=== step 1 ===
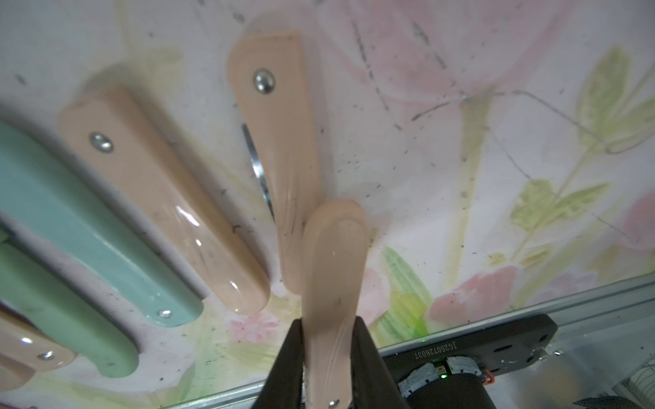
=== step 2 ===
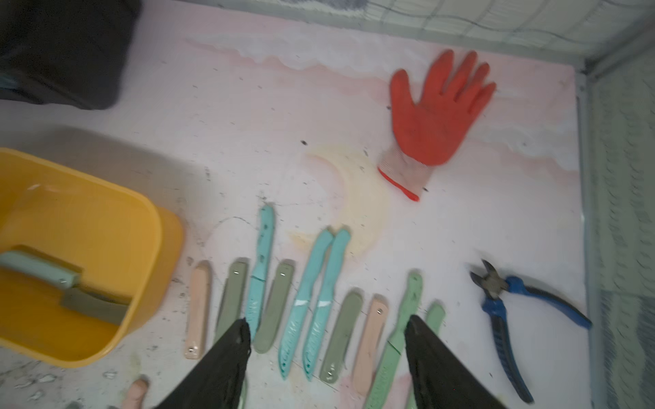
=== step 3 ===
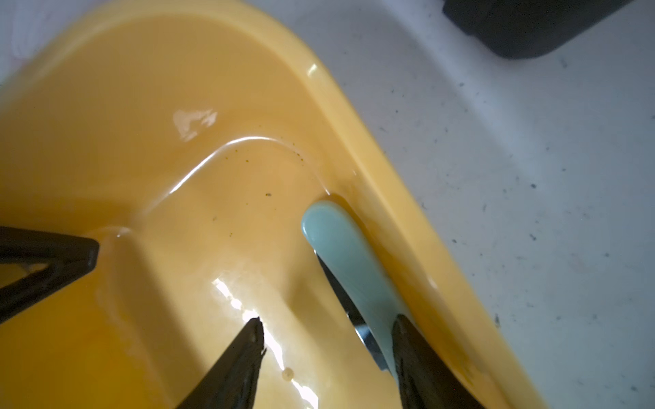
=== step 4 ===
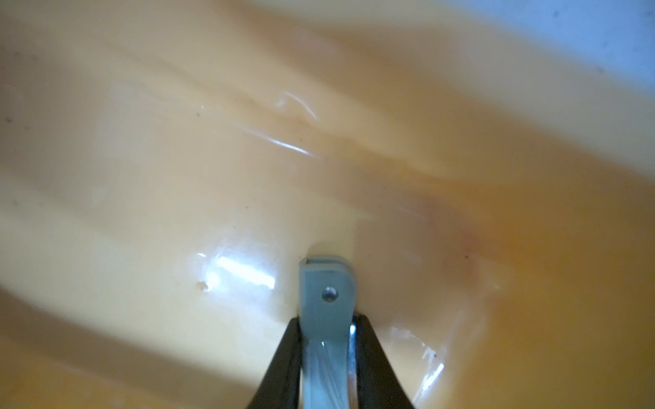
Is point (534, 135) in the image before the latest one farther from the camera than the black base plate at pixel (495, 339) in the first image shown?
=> No.
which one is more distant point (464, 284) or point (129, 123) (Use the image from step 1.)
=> Point (464, 284).
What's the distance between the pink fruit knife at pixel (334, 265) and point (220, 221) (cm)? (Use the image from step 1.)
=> 4.6 cm.
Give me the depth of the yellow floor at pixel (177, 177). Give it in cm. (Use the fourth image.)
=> 8.8 cm.
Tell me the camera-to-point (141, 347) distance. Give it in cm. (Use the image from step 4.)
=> 10.7 cm.
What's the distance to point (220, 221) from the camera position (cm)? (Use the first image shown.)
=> 8.8 cm.
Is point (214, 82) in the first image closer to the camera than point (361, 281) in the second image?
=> Yes.
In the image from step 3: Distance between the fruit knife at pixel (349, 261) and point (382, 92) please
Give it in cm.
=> 7.6 cm.
